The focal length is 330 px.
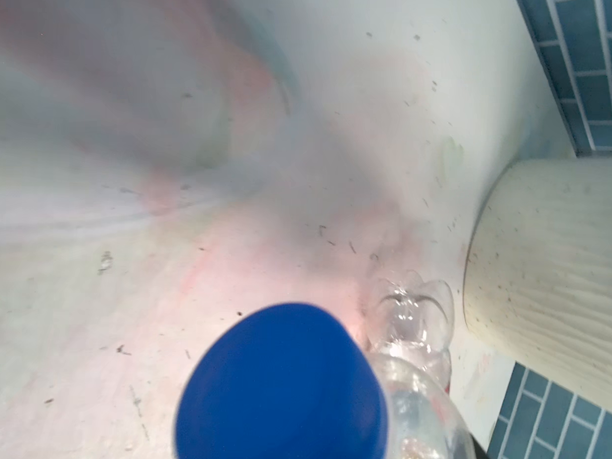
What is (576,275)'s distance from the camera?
0.800ft

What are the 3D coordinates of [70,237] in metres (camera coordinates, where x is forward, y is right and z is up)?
(0.138, -0.085, -0.003)

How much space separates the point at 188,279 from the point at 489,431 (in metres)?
0.578

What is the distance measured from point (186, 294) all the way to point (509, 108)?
34.1 centimetres

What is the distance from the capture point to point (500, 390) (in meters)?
0.496

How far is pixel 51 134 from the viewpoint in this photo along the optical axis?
0.130m

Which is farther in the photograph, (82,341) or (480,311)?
(480,311)

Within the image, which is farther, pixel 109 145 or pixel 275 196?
pixel 275 196

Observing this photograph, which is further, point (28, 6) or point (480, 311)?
point (480, 311)

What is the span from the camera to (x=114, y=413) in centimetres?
15.7

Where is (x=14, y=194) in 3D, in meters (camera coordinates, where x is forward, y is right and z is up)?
(0.128, -0.094, 0.010)

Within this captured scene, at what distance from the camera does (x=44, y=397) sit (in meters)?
0.142

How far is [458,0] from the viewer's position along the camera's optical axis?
0.244 meters

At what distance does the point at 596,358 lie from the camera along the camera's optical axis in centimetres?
23.6

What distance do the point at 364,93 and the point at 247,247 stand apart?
0.370 feet

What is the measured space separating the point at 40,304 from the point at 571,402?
2.319ft

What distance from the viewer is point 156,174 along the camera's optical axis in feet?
0.493

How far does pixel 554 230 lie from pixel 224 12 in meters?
0.291

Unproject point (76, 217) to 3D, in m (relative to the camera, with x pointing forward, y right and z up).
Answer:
(0.138, -0.082, 0.003)

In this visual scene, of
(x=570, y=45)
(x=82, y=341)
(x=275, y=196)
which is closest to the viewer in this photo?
(x=82, y=341)

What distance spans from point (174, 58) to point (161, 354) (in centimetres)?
12.0

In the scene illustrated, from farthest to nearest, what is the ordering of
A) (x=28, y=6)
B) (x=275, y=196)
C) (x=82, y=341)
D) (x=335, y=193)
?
(x=335, y=193) → (x=275, y=196) → (x=82, y=341) → (x=28, y=6)

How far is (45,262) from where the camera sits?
13.5cm
